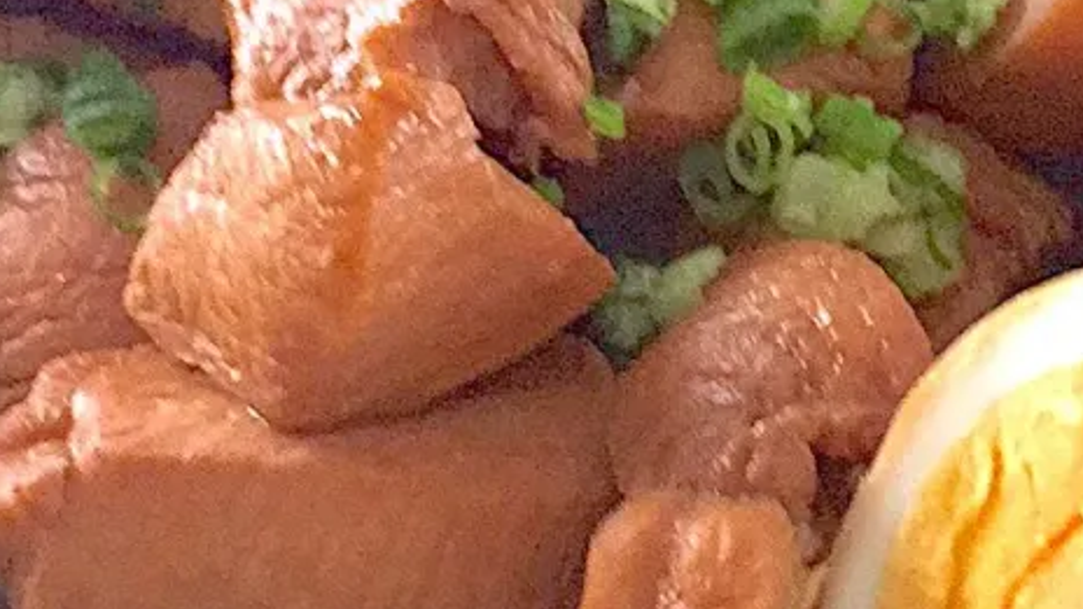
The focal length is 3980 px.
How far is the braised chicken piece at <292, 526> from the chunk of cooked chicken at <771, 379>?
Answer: 3.0cm
